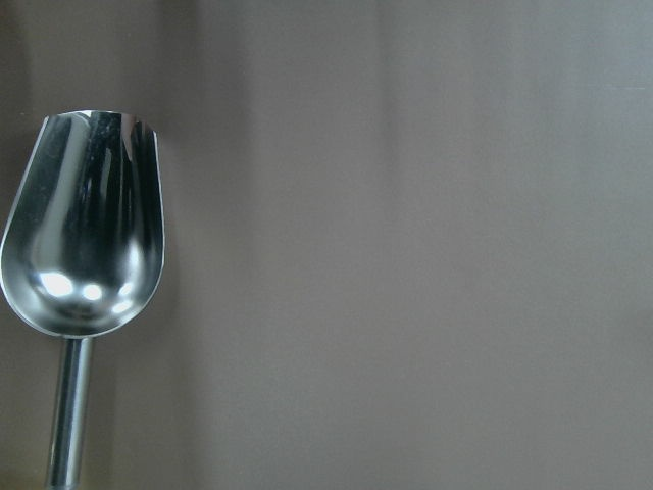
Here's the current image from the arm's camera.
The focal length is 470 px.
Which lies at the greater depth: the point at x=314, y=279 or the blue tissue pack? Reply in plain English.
I can't see the blue tissue pack here.

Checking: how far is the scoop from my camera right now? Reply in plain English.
11.4 inches from the camera.

